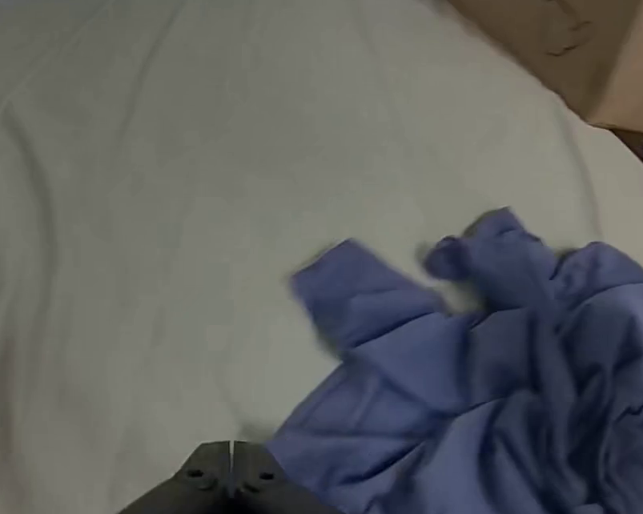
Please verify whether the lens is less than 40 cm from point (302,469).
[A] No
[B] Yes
B
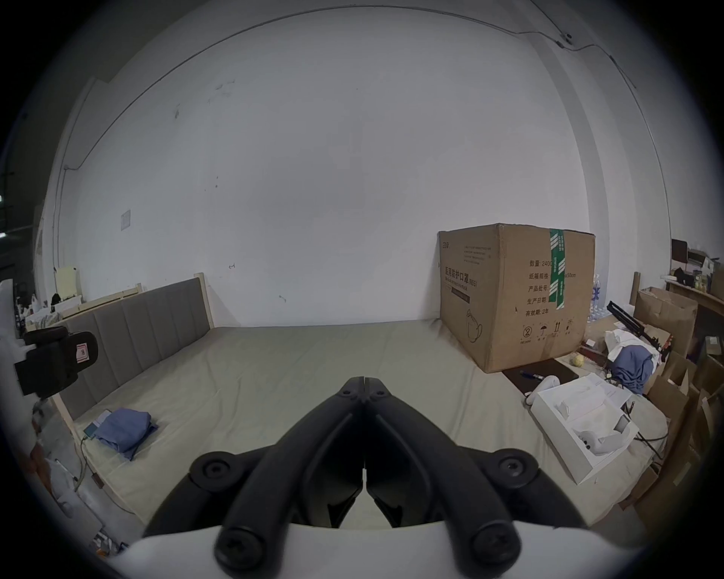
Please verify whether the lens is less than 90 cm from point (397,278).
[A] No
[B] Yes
A
